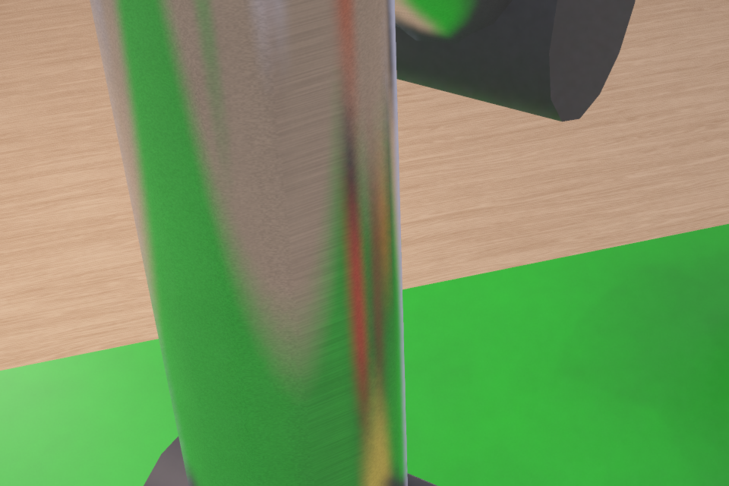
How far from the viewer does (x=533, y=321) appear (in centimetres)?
73.5

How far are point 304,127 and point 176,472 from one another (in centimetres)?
20.0

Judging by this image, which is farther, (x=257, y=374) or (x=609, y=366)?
(x=609, y=366)

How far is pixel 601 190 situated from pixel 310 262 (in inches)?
66.72

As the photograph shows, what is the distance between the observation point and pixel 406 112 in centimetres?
218.4

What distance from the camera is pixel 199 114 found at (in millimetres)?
288

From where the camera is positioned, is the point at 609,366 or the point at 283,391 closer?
the point at 283,391

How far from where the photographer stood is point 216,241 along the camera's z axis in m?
0.313

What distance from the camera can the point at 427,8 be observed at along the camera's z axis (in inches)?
16.41

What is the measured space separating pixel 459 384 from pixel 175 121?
0.428 metres

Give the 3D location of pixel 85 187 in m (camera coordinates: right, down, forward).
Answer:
(-0.482, -0.096, 2.015)

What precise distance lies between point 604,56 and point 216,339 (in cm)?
24.8

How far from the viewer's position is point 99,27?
0.294 metres

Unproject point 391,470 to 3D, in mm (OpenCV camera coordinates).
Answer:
(9, 78, 400)

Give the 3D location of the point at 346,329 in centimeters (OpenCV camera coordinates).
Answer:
(-0.5, 2.5, 34.2)

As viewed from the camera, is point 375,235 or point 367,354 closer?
point 375,235

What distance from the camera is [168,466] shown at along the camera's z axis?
44.8cm

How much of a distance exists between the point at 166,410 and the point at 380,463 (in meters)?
0.316

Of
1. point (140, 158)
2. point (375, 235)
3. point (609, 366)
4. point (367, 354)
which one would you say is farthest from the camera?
point (609, 366)

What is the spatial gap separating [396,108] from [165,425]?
38.8 cm

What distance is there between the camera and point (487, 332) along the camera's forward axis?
0.728 metres

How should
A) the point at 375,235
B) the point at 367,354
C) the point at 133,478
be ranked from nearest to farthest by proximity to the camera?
1. the point at 375,235
2. the point at 367,354
3. the point at 133,478

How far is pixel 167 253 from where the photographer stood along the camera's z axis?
0.325 metres
